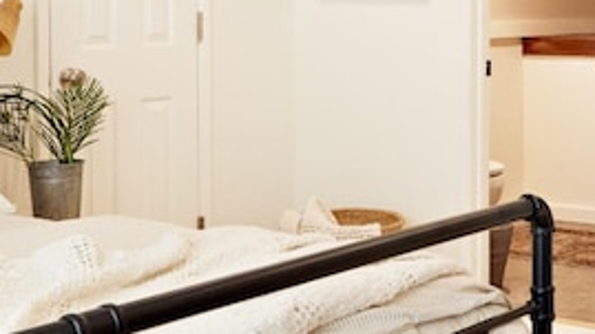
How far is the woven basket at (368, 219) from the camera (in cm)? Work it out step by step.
Edge pixels: (330, 212), (405, 224)
Physical size ≈ 29.8 cm
Size in the image = √((405 - 330)² + (224 - 212)²) = 76 px
Focal length ≈ 1200 px
Depth = focal length · physical size / size in the image = 1200 · 29.8 / 76 = 470.5 cm
